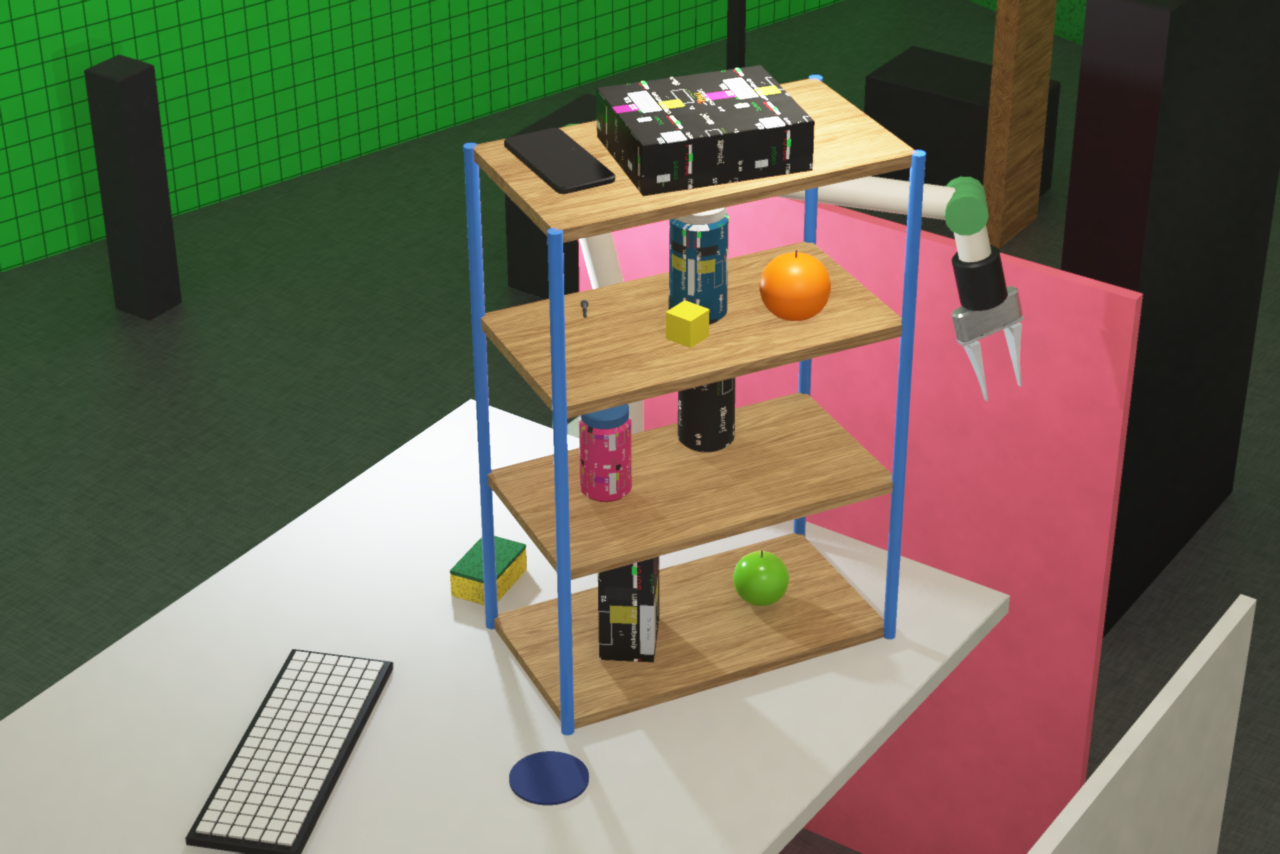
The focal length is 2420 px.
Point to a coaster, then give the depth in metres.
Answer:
[549,778], 2.777 metres

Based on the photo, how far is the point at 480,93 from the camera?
631.3 cm

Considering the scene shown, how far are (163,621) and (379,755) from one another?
1.311 feet

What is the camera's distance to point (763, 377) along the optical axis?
3.56 meters

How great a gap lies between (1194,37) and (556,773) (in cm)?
176.4

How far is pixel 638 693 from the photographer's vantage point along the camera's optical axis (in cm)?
289.4

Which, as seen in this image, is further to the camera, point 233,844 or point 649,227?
point 649,227

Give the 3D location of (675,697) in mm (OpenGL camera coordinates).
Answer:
(43, -325, -2908)

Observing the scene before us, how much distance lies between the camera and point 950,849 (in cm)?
376.3

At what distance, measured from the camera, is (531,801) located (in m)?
2.75

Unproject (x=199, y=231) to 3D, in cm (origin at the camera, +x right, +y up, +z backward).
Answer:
(-105.4, 46.8, -578.7)

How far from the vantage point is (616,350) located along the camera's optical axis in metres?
2.73

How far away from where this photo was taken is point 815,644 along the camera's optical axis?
2976 mm

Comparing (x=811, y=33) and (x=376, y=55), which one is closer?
(x=376, y=55)

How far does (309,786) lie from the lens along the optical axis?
2.75 m

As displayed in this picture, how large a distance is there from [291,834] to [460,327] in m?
2.78

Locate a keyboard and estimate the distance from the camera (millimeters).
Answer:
(291, 755), 2795 millimeters

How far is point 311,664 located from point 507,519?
40.9 cm

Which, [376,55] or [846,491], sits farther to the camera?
[376,55]
